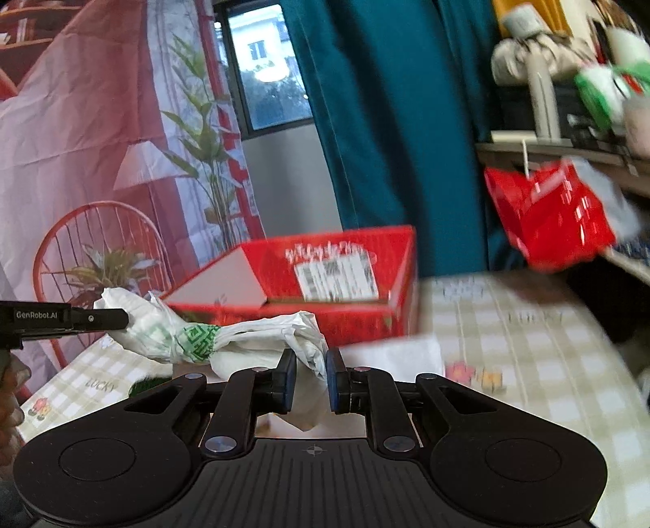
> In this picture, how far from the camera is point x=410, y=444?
About 5.6 cm.
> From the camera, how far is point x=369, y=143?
I'd estimate 50.6 cm.
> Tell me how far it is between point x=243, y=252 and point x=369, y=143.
Estimated: 30.4 cm.
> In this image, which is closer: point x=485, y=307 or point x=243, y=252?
Point x=485, y=307 sits closer.
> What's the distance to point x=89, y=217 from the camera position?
The camera is 57.4 cm from point x=89, y=217.
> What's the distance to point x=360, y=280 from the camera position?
I'd say 47.5 cm.
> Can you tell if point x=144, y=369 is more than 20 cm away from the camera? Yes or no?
Yes
